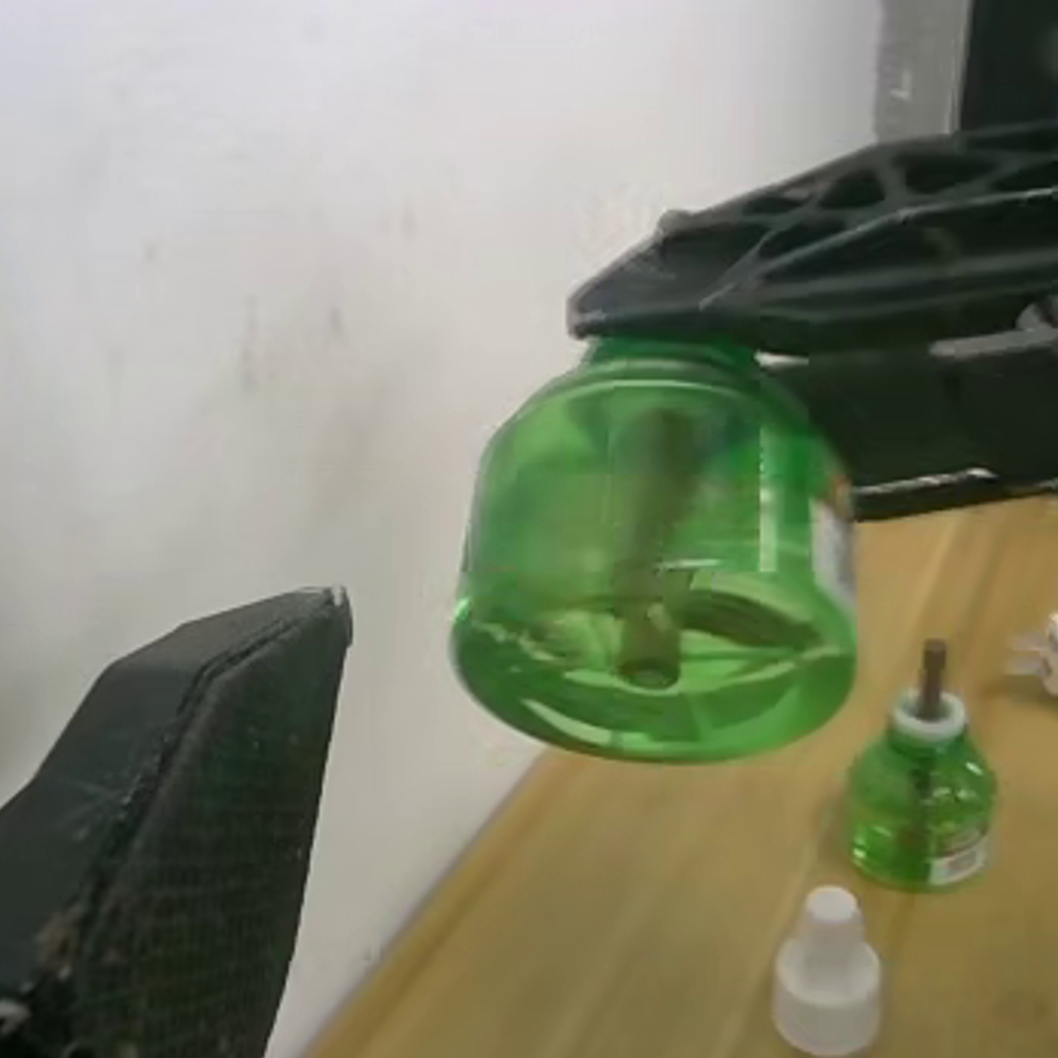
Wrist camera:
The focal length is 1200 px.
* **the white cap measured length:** 41 millimetres
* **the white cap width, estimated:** 25 millimetres
